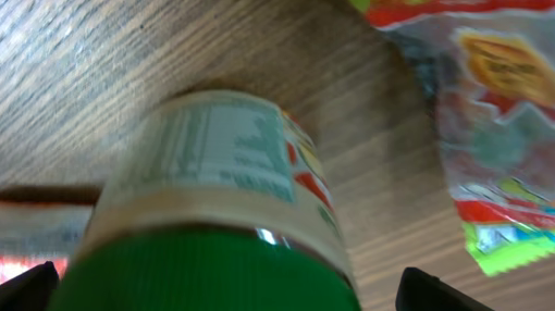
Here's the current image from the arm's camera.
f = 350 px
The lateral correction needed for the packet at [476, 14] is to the right.
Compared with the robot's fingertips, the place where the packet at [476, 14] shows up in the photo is higher.
